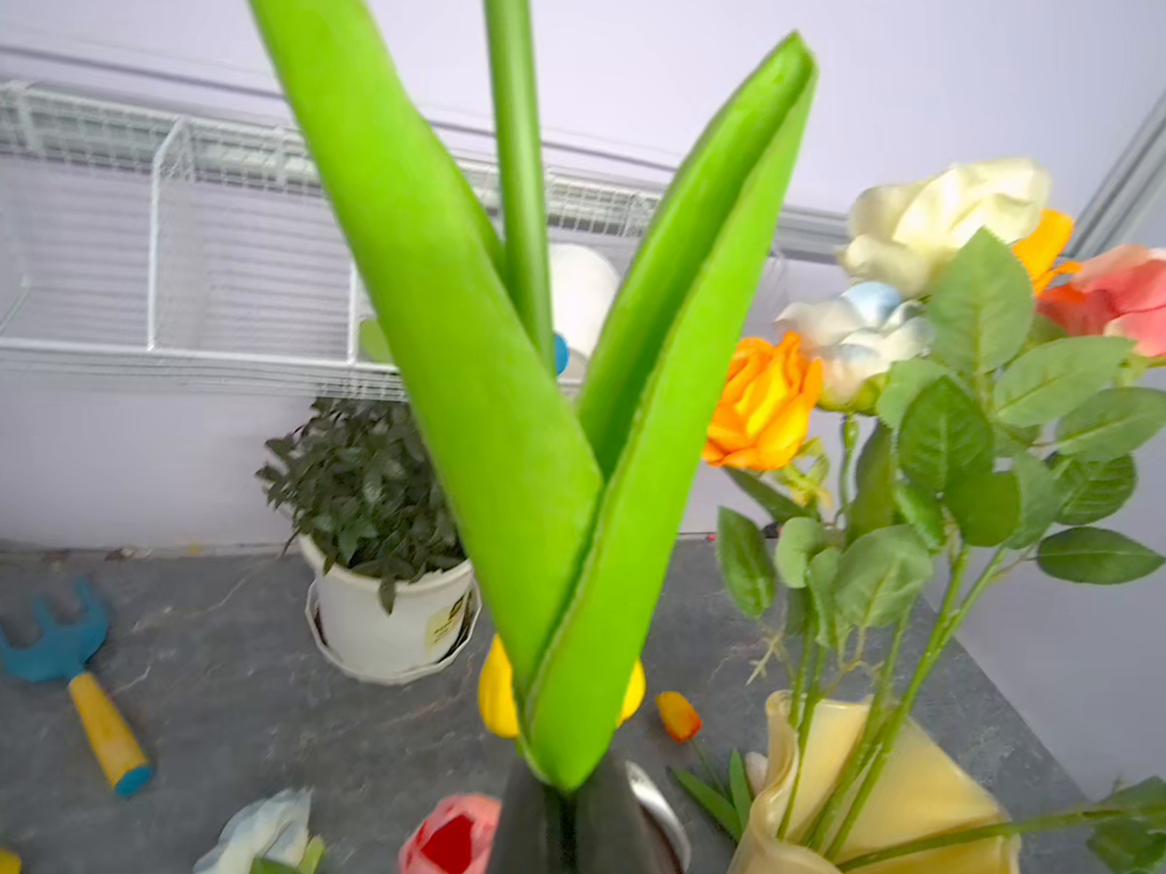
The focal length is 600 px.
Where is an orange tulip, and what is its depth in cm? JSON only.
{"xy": [759, 429], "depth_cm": 28.0}
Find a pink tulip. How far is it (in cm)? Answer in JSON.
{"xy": [446, 853], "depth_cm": 17.1}
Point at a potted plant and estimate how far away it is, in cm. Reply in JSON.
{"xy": [352, 476], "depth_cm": 47.1}
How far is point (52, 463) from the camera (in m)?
0.55
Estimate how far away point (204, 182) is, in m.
0.44
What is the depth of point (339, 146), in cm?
6.6
